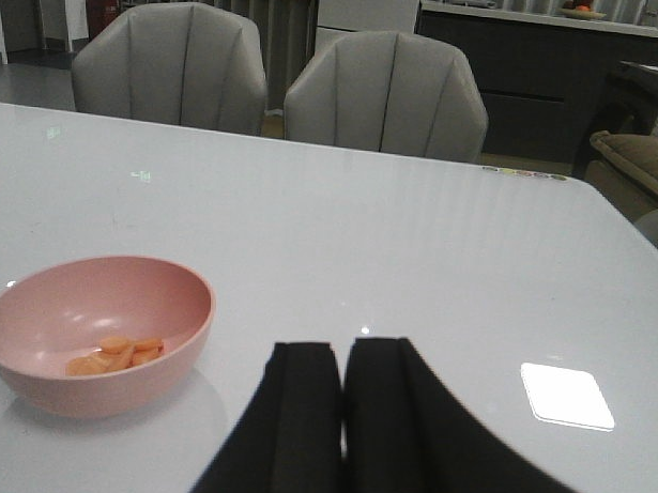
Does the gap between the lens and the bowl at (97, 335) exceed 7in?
yes
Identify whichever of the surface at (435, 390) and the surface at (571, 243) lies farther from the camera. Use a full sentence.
Of the surface at (435, 390) and the surface at (571, 243), the one with the larger depth is the surface at (571, 243).
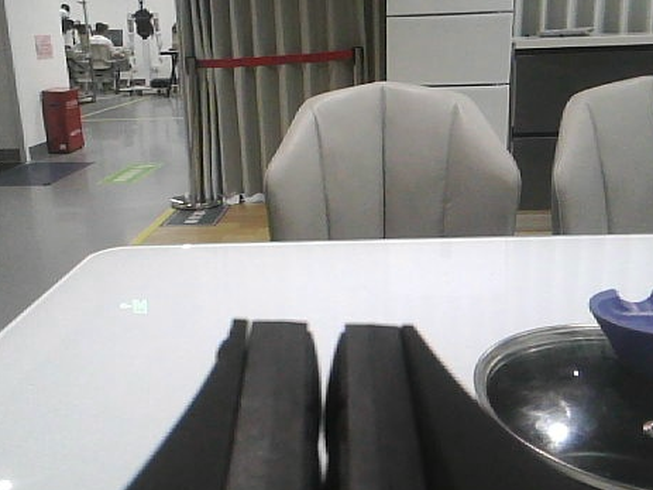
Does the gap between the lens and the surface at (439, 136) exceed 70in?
no
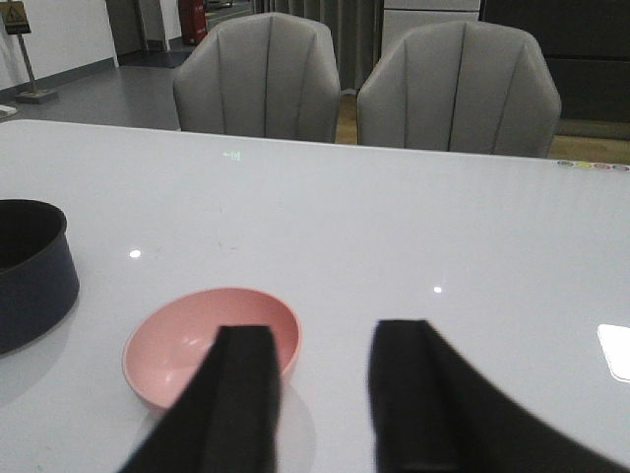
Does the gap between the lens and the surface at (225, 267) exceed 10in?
yes
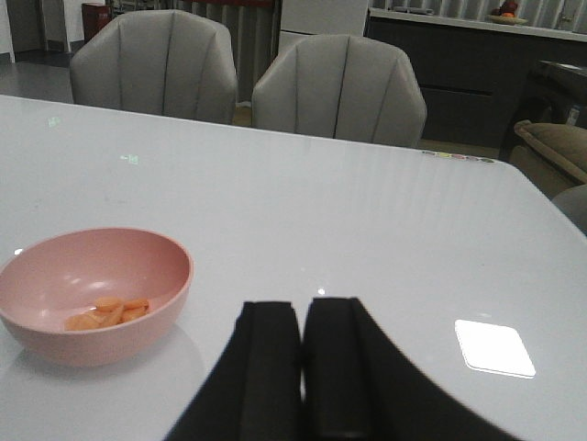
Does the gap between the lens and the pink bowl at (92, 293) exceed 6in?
yes
